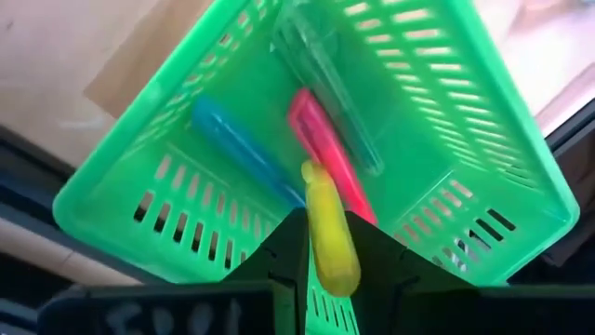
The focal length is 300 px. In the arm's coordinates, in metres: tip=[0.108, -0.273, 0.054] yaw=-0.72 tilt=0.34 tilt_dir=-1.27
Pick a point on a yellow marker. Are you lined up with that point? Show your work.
Yellow marker: at (331, 228)
Going straight down, the gripper lands at: (297, 171)
Gap right in the image ≈ -0.007 m (as if seen from straight overhead; perspective puts the point's pixel right of the landing spot)
Gap up in the image ≈ 0.014 m (as if seen from straight overhead; perspective puts the point's pixel below the landing spot)
Image right, in the arm's axes = (cos(yaw), sin(yaw)) = (cos(-0.72), sin(-0.72)) = (0.752, -0.659)
Image up, in the arm's axes = (-sin(yaw), cos(yaw)) = (0.659, 0.752)
Move = gap right * image right + gap up * image up = -0.007 * (0.752, -0.659) + 0.014 * (0.659, 0.752) = (0.004, 0.015) m
Target = tip + move = (0.108, -0.273) + (0.004, 0.015) = (0.112, -0.258) m
Length of the move = sqrt(0.004^2 + 0.015^2) = 0.016 m
Lined up (within 0.02 m)? 0.016 < 0.02, so yes
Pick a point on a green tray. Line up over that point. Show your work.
Green tray: at (447, 102)
Going straight down, the gripper lands at: (297, 171)
Gap right in the image ≈ 0.052 m
Gap up in the image ≈ 0.036 m
Image right, in the arm's axes = (cos(yaw), sin(yaw)) = (cos(-0.72), sin(-0.72)) = (0.752, -0.659)
Image up, in the arm's axes = (-sin(yaw), cos(yaw)) = (0.659, 0.752)
Move = gap right * image right + gap up * image up = 0.052 * (0.752, -0.659) + 0.036 * (0.659, 0.752) = (0.063, -0.007) m
Target = tip + move = (0.108, -0.273) + (0.063, -0.007) = (0.171, -0.280) m
Length of the move = sqrt(0.063^2 + (-0.007)^2) = 0.063 m
Lined up already (within 0.02 m)? 0.063 >= 0.02, so no
